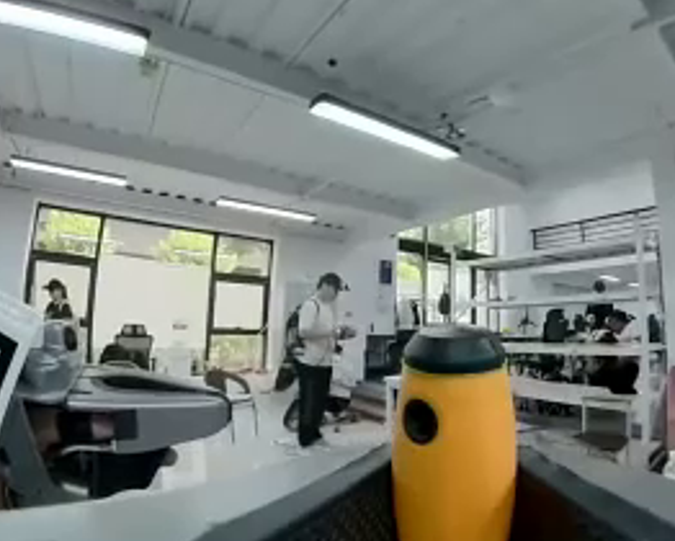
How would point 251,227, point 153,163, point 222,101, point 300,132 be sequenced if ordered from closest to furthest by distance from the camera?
point 222,101 < point 300,132 < point 153,163 < point 251,227

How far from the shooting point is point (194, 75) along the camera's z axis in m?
2.813

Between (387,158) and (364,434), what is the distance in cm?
302.3

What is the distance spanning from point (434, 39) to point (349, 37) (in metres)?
0.521

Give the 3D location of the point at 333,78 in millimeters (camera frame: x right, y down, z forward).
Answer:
(-75, -1369, 2696)

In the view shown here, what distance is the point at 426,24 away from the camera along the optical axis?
6.534 ft

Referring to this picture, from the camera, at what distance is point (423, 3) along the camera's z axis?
1841mm

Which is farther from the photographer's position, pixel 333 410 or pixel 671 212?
pixel 333 410

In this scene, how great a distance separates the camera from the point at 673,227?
2324mm

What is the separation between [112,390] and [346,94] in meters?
2.900

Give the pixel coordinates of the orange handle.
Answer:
(457, 488)

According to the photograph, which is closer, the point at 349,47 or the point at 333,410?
the point at 349,47

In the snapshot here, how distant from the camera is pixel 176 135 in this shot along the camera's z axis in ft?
12.740

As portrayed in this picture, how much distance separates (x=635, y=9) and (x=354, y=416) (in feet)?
16.477

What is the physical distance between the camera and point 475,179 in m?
4.224

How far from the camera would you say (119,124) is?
3.685m

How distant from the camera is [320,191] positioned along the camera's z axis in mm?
4947

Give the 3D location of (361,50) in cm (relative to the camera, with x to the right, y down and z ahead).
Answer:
(9.9, -139.9, 232.6)
